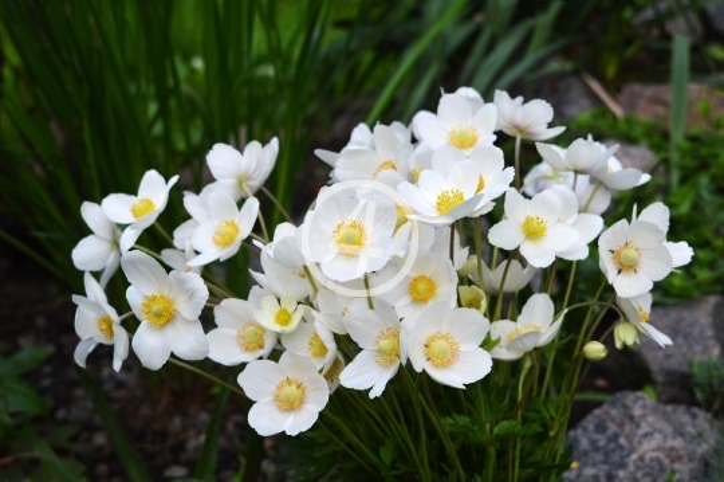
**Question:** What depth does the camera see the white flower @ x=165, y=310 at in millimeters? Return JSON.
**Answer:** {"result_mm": 686}

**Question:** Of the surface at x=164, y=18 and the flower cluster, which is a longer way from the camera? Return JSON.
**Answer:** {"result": "surface at x=164, y=18"}

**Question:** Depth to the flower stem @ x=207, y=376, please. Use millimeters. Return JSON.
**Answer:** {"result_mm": 728}

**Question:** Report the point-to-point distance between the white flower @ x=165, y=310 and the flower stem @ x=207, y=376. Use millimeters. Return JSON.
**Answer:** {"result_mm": 61}

